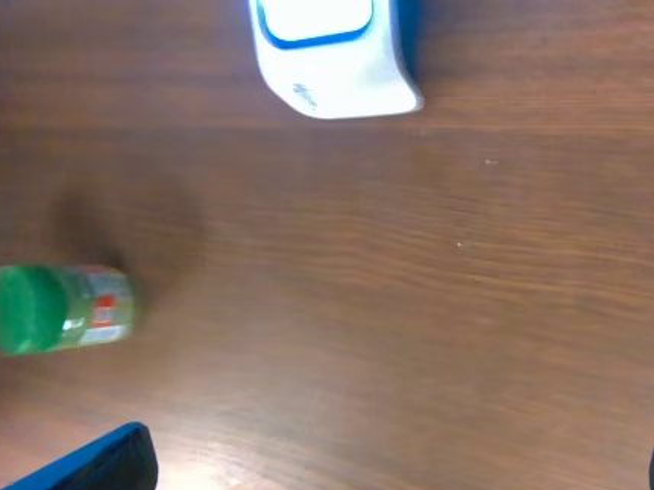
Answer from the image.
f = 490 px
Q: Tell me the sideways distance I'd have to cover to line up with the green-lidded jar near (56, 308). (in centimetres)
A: 25.2 centimeters left, roughly.
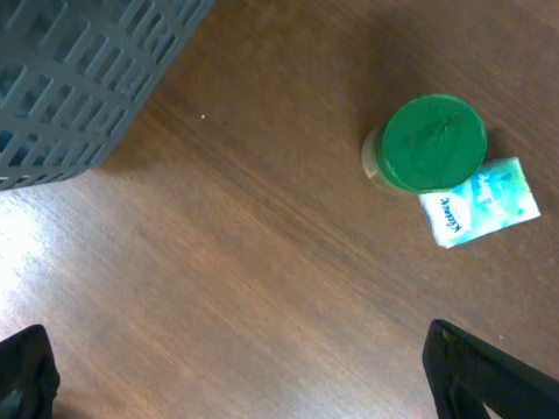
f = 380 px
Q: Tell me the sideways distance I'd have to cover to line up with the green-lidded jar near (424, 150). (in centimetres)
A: 12.3 centimeters right, roughly.
